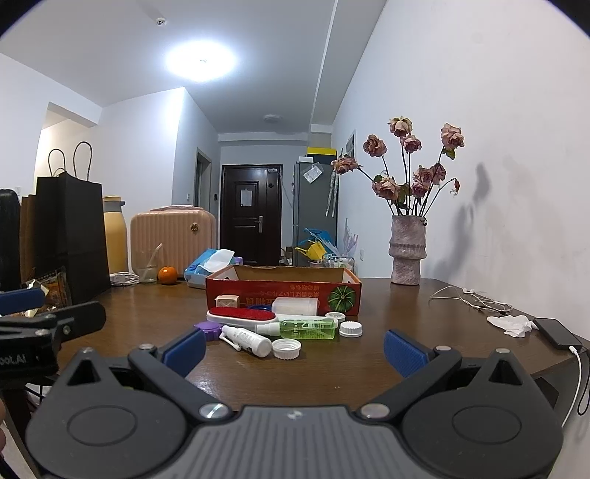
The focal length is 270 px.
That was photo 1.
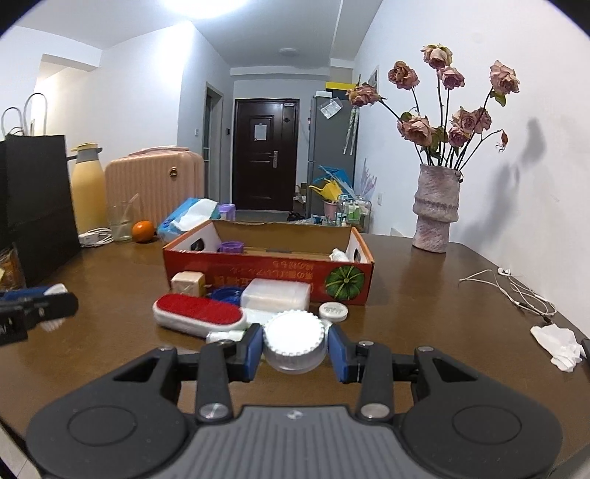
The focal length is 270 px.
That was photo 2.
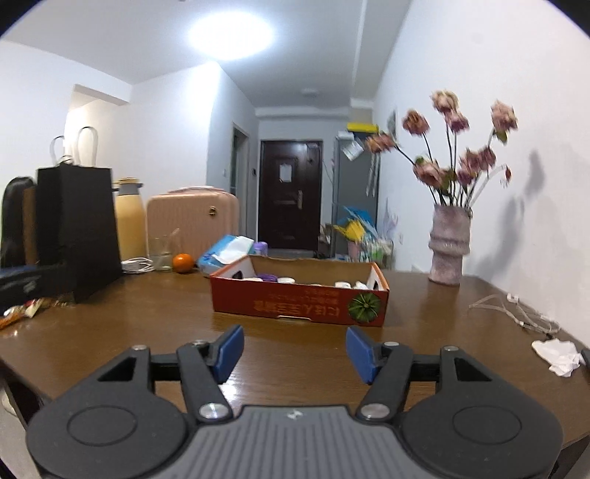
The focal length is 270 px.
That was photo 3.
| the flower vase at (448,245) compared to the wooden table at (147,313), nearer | the wooden table |
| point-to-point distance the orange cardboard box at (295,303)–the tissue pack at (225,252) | 0.32 m |
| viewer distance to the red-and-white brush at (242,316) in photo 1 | 0.46 m |
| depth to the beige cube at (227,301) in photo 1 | 0.53 m |
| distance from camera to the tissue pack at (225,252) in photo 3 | 0.73 m |
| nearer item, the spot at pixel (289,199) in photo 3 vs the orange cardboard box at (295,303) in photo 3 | the orange cardboard box at (295,303) in photo 3 |
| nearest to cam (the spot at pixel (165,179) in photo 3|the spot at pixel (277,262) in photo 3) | the spot at pixel (277,262) in photo 3 |
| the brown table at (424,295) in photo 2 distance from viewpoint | 0.46 m |
